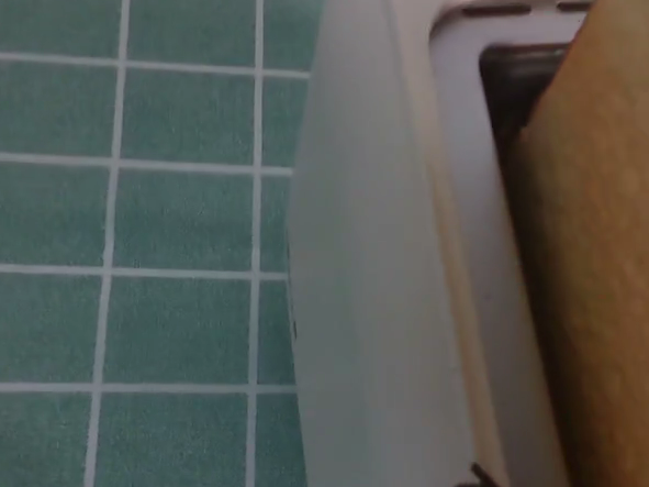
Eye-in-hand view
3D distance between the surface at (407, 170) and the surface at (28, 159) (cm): 21.8
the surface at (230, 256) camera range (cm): 34.0
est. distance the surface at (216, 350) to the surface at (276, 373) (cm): 2.1
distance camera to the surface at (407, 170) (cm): 16.3
